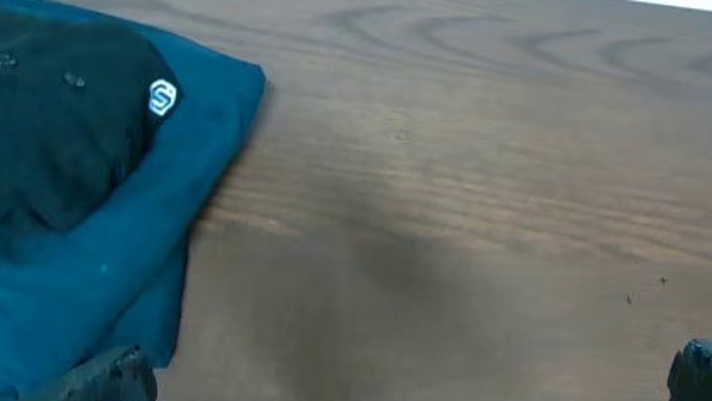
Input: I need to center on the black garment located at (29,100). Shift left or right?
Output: left
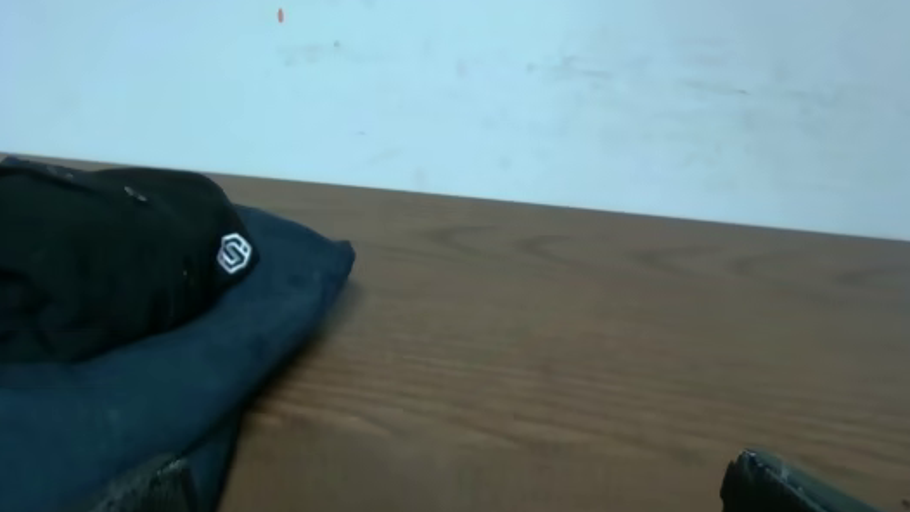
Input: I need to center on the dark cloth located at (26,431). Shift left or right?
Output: left
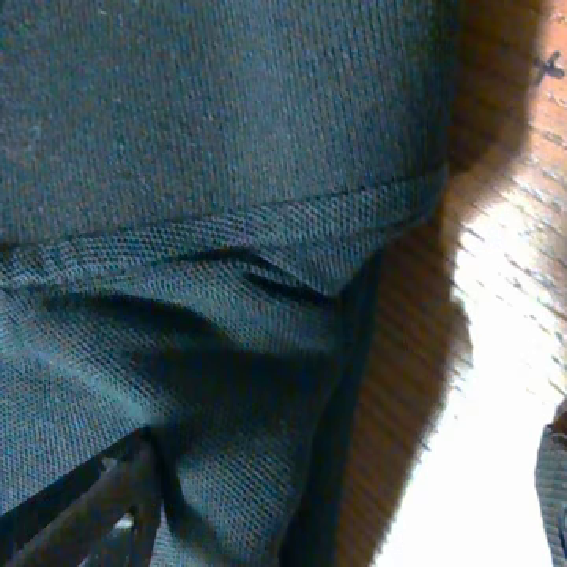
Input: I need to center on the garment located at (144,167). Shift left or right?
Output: left
